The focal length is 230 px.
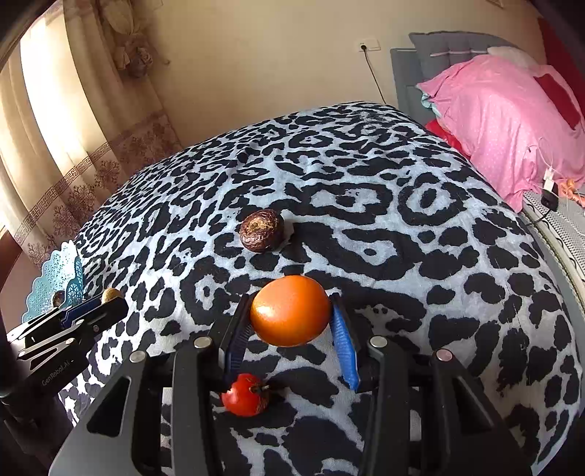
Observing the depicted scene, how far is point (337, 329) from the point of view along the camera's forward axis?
99mm

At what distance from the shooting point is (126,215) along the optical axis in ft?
1.106

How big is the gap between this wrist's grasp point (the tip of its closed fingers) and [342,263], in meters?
0.057

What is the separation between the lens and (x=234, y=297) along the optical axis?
0.173 meters

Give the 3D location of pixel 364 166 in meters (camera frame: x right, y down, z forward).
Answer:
(0.086, -0.087, 0.240)

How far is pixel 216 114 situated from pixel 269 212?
1606 millimetres

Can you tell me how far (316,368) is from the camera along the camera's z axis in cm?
12.0

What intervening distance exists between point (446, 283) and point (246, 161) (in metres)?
0.308

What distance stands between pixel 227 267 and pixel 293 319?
0.113 meters

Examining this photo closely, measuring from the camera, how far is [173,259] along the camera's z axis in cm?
22.5

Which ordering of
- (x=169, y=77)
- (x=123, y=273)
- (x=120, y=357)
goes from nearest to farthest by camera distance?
1. (x=120, y=357)
2. (x=123, y=273)
3. (x=169, y=77)

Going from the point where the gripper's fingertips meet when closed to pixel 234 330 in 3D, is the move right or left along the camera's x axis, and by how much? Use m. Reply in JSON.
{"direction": "left", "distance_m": 0.025}

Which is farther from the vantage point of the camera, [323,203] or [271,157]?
[271,157]

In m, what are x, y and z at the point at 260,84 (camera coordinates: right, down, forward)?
(-0.206, -1.091, 1.278)

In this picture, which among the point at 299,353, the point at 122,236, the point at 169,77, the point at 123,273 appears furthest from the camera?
the point at 169,77

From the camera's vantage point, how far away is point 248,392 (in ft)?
0.334

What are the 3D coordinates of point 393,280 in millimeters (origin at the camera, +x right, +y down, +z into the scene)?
(72, 27, 145)

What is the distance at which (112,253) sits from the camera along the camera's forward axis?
0.276 m

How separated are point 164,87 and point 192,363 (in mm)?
1861

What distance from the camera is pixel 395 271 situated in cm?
14.9

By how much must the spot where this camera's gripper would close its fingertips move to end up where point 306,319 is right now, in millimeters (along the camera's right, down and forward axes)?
(6, -1, -30)

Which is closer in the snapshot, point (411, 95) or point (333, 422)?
point (333, 422)

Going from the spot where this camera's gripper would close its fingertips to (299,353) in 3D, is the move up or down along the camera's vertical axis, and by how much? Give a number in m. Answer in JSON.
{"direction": "down", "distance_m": 0.034}

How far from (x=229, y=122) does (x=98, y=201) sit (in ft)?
3.602

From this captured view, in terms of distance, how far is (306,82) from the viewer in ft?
4.173

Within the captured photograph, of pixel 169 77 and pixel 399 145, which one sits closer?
pixel 399 145

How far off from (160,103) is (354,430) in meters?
1.917
